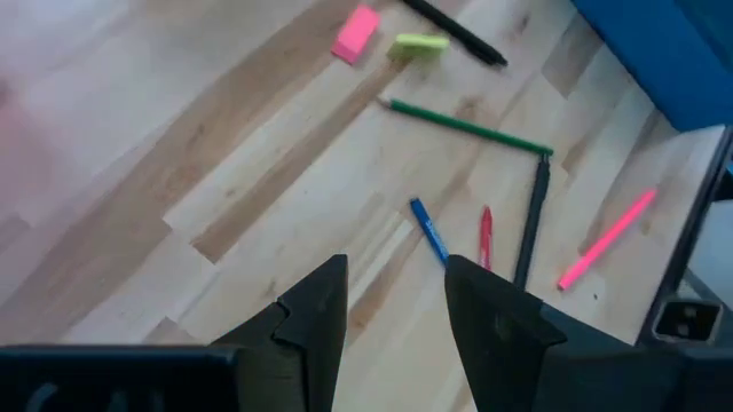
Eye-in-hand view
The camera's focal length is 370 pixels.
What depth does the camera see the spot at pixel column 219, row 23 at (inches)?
About 10.6 inches

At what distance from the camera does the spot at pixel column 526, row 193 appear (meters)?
About 0.327 meters

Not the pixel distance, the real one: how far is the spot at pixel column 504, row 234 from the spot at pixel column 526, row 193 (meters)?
About 0.045 meters

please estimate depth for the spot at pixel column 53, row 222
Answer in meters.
About 0.215 meters

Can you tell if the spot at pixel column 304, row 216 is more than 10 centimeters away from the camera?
Yes

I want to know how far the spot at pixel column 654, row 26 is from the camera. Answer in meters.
About 0.354 meters

